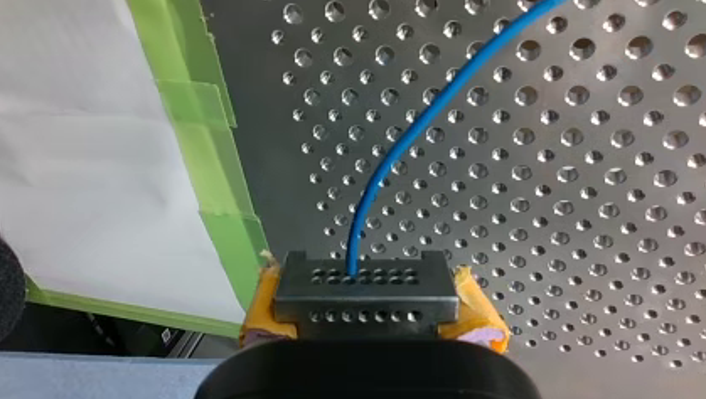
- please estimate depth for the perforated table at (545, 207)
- 253mm.
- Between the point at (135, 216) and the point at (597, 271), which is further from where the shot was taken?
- The point at (135, 216).
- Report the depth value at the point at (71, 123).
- 332mm.
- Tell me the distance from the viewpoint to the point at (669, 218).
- 236mm.
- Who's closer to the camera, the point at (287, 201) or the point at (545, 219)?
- The point at (545, 219).
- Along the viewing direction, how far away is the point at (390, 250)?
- 305mm.
